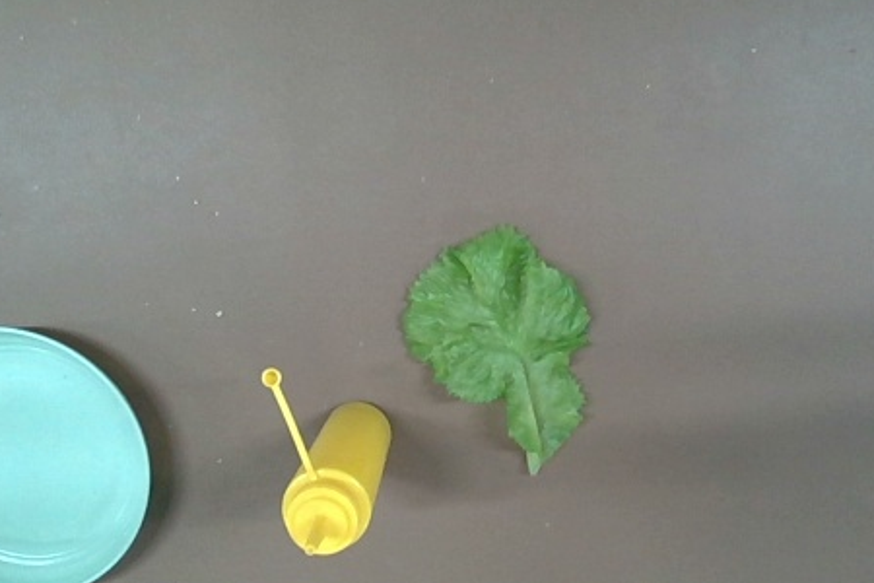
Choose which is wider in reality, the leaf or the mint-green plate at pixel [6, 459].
the mint-green plate

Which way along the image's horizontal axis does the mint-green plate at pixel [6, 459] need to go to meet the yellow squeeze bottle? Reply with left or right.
right

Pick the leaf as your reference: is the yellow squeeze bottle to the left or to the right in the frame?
left

